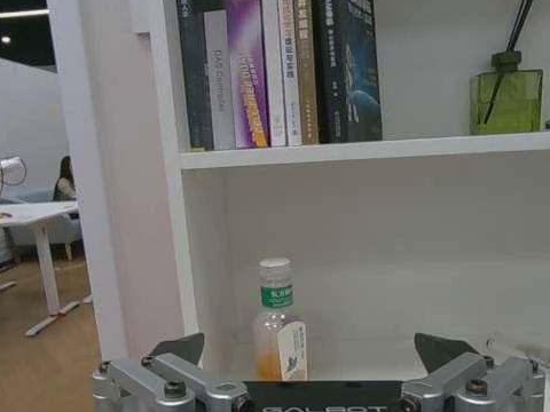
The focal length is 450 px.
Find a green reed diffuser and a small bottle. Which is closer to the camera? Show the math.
Green reed diffuser: at (505, 94), depth ~ 63.0 cm
Small bottle: at (279, 330), depth ~ 53.4 cm
Compare the depths: 53.4 < 63.0
Closer to the camera: small bottle
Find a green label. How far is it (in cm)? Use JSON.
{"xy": [281, 294], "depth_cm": 53.7}
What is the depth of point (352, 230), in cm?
72.0
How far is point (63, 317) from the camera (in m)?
2.93
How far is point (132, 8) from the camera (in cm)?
66.6
